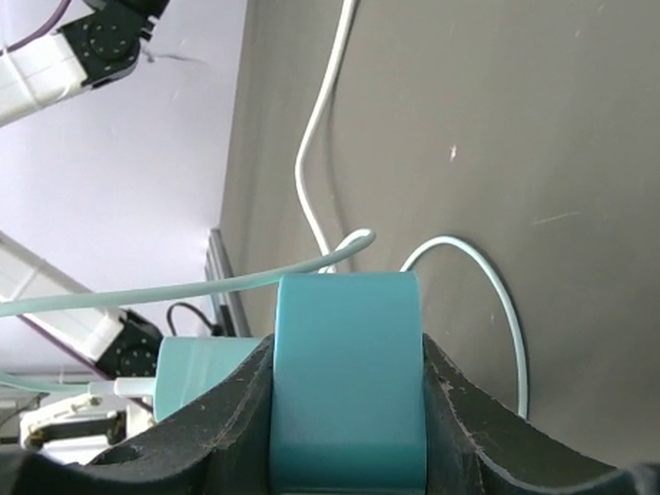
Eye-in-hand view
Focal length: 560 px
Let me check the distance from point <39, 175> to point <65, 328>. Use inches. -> 13 in
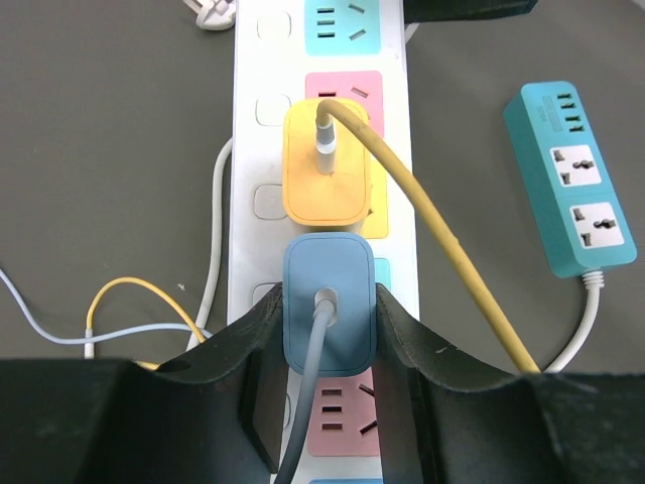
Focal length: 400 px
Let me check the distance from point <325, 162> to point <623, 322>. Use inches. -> 12 in
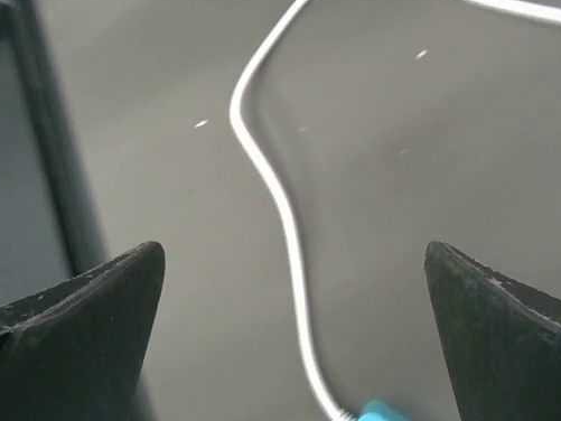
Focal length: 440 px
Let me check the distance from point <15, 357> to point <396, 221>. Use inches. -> 10 in
